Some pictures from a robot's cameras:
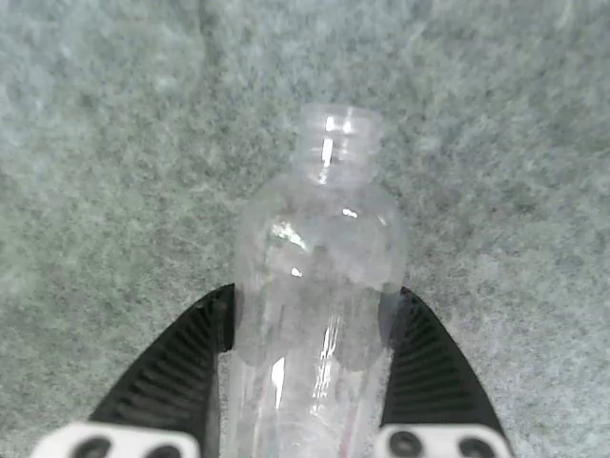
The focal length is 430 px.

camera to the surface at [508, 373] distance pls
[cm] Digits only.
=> 14.4
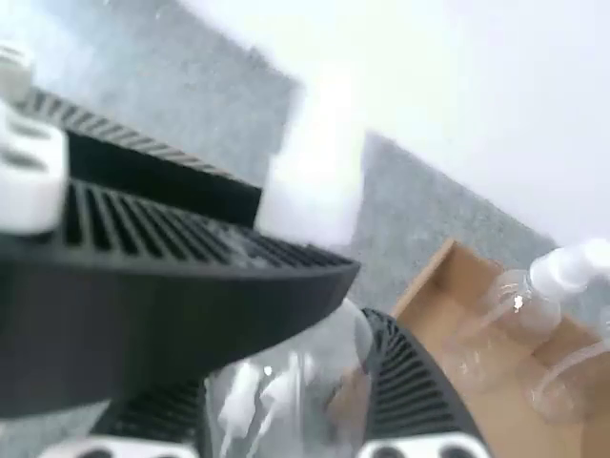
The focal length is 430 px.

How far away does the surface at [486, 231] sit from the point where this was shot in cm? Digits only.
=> 43.1
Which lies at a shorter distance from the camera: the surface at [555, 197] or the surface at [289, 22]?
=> surface at [555, 197]
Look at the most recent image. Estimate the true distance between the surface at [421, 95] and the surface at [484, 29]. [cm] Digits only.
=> 8.8
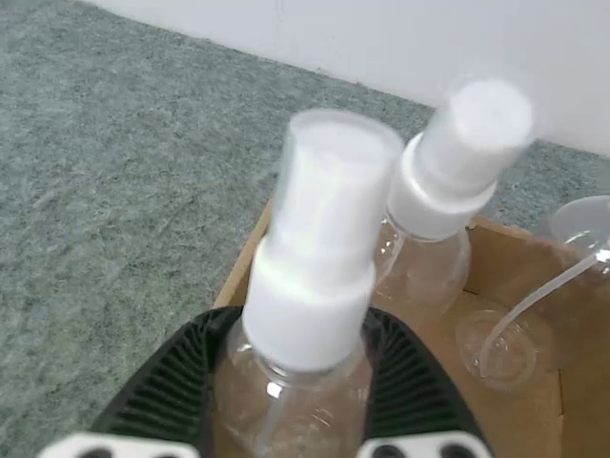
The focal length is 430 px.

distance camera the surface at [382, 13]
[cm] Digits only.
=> 28.9
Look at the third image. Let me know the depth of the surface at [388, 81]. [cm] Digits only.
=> 32.2
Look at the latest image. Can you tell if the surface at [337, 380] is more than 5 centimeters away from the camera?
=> yes
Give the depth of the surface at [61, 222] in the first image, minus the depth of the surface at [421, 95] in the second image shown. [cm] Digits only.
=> -33.4
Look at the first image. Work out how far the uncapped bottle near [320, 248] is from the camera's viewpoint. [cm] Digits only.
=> 11.7
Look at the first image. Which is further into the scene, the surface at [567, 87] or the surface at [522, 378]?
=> surface at [522, 378]
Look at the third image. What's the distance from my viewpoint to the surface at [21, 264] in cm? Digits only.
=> 20.9
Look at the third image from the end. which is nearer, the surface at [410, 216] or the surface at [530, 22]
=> surface at [530, 22]
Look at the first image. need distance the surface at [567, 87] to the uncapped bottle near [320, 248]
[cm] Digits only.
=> 7.3
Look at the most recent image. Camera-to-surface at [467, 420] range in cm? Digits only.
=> 8.5
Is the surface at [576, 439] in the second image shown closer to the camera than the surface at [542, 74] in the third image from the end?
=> no
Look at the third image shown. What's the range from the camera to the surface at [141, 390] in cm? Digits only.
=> 8.9
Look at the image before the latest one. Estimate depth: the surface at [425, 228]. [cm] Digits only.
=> 41.1
